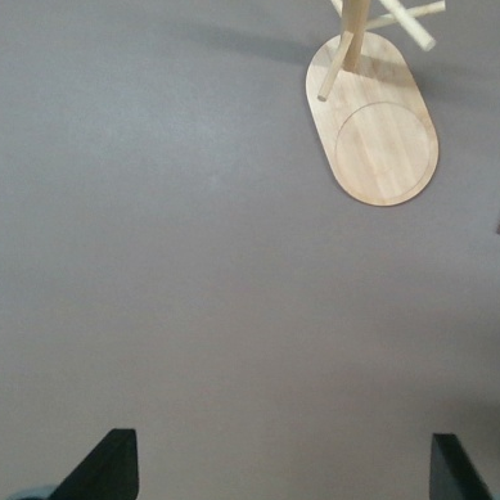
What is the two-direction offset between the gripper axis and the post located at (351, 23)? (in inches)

It's 1.7 inches right and 10.5 inches up in the gripper's frame.

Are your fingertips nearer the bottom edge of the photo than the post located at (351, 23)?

Yes.

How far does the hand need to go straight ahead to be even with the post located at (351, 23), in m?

The post located at (351, 23): 0.322 metres.

